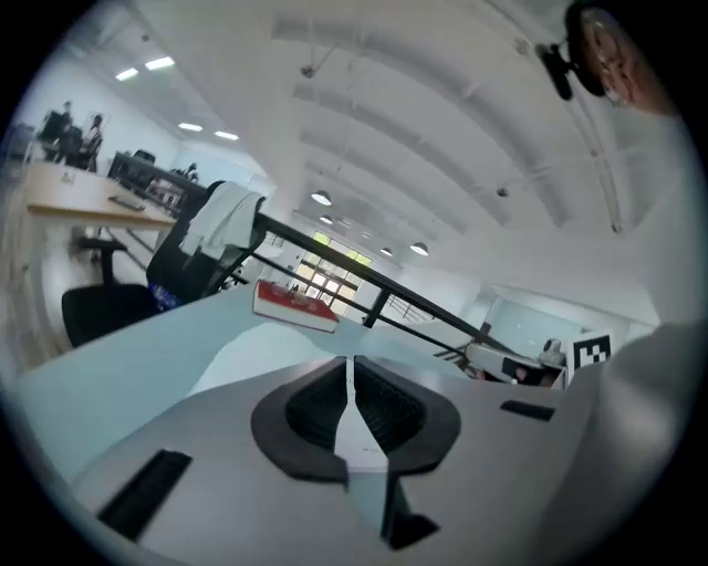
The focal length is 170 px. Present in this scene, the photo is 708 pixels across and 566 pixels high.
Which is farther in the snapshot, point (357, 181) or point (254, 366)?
point (357, 181)

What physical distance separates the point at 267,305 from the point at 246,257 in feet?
1.340

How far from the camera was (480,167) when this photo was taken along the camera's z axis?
7.876ft

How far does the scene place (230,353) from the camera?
241mm

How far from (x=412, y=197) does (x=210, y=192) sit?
503.9 cm

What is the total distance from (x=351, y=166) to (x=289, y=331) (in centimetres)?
516.8

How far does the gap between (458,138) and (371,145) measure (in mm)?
2025

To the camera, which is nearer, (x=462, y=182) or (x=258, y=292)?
(x=258, y=292)

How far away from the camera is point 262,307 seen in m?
0.421

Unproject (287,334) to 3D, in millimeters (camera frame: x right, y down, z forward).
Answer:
(-167, 140, 395)

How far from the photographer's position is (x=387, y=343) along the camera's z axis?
2.432 feet

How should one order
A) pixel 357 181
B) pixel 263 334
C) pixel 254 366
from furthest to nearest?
pixel 357 181 → pixel 263 334 → pixel 254 366

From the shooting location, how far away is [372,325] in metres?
1.005

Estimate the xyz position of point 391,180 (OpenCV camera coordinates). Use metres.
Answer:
(1.082, -2.800, 4.267)

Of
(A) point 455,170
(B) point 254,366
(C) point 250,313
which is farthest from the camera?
(A) point 455,170

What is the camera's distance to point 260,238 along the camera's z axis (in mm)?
731

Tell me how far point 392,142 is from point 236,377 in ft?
14.152

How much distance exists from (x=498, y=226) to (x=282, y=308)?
5.392 meters

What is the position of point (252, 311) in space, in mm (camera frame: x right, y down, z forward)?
(-274, 88, 413)

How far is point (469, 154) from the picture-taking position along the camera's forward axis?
89.90 inches

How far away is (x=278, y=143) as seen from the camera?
3195mm

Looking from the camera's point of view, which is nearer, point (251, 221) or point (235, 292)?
point (235, 292)

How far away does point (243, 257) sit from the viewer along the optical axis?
0.685 metres
